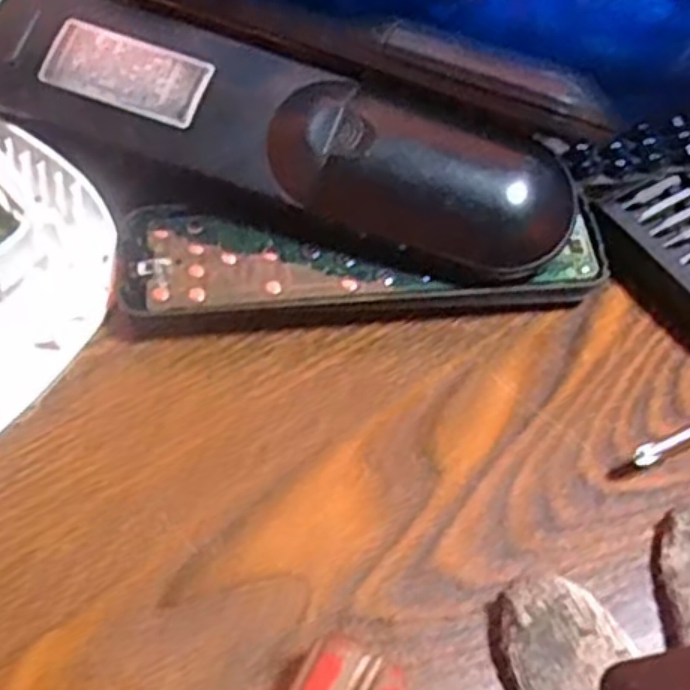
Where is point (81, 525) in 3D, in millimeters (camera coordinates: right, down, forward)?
(-74, 51, 254)

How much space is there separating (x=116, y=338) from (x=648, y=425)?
16.9 cm

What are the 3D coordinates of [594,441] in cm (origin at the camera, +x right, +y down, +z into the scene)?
(7.5, 2.9, 27.4)

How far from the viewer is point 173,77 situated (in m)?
0.29

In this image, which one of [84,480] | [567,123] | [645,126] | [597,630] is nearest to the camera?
[597,630]

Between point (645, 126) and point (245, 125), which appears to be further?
point (645, 126)

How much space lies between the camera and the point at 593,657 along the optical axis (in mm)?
233

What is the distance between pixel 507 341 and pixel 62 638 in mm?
160

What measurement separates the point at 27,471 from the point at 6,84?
0.417 ft

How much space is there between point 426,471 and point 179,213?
118mm

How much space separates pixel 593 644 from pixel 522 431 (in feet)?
0.21

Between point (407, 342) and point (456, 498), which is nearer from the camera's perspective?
point (456, 498)

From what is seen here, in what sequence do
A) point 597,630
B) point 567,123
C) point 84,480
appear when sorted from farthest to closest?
1. point 567,123
2. point 84,480
3. point 597,630

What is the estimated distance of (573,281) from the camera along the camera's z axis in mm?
291

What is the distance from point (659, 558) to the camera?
25.1cm

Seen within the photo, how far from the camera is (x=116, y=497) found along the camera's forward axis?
0.26 metres

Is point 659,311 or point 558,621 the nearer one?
point 558,621

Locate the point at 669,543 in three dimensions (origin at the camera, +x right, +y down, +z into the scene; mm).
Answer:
(89, 55, 251)

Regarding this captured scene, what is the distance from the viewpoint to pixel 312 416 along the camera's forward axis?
27.5cm

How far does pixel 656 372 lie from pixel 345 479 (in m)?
0.11

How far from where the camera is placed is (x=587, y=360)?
0.952ft

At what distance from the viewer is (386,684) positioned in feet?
0.70

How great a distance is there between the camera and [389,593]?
247 millimetres
